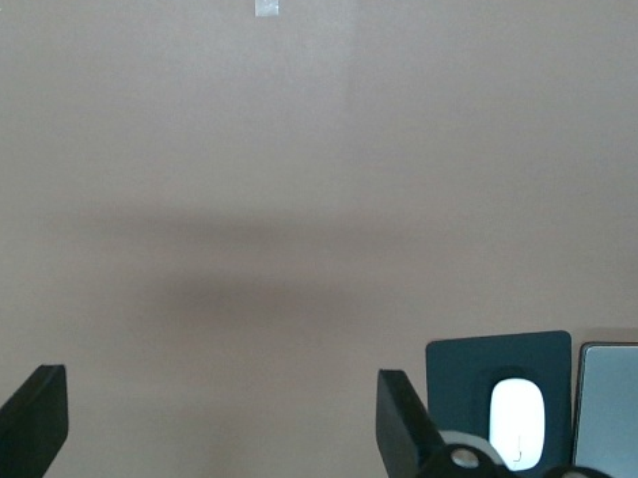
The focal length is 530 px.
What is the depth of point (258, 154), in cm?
56.1
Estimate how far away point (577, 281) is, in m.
0.572
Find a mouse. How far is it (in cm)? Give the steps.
Pixel: (517, 424)
Edges: (489, 424), (545, 424)
Span in pixels = 545 - 489 = 56 px
True span: about 6.2 cm
Distance = focal length * true span / span in pixels = 530 * 6.2 / 56 = 58.7 cm
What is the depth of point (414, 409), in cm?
12.4
